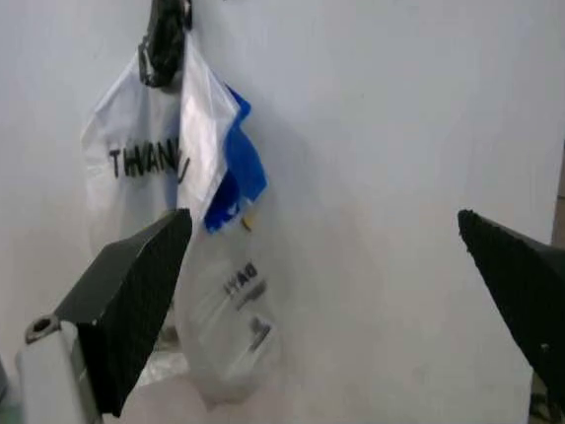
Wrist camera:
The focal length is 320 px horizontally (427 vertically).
If you measured straight from the spot at pixel (274, 228) to the spot at pixel (126, 208) with a ruler, what would you get (millimetres)? No need to be exact.
Approximately 209 mm.

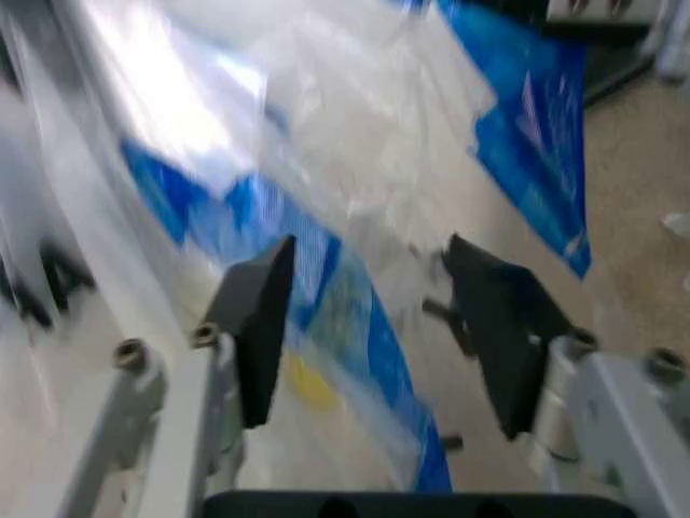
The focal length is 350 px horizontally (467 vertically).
If you measured straight from the spot at pixel (46, 266) to the spot at pixel (33, 337) with a ruler, what would you get (millimetres)? No need to be exact.
Approximately 35 mm.

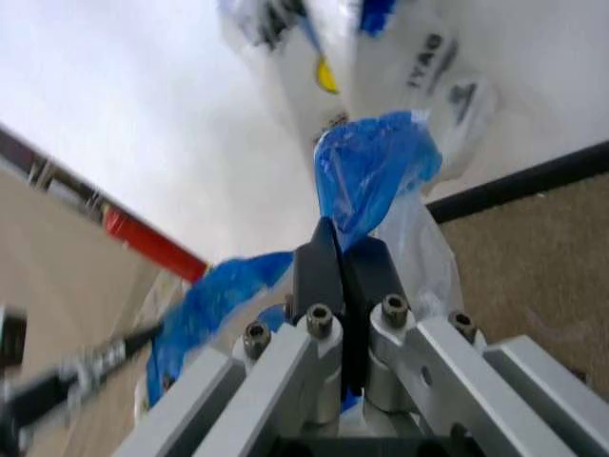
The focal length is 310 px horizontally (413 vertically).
If you measured straight from the spot at pixel (132, 195) to the spot at pixel (73, 111) with a ruler, what would you get (millimetres)? No need to be exact.
Approximately 225 mm.

